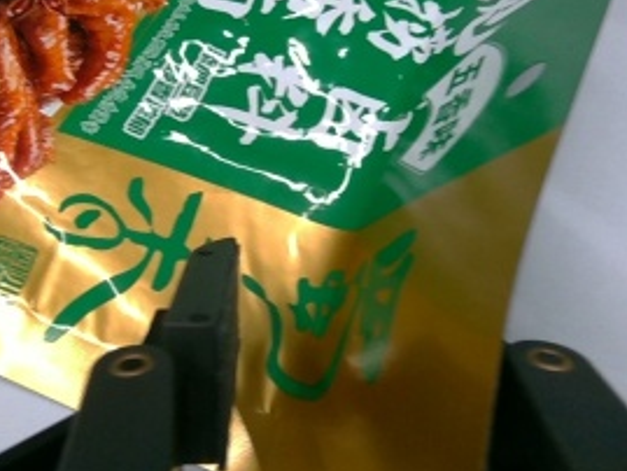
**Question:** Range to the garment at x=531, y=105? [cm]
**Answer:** no garment in view

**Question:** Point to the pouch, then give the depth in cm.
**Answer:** x=297, y=103, 13.4 cm

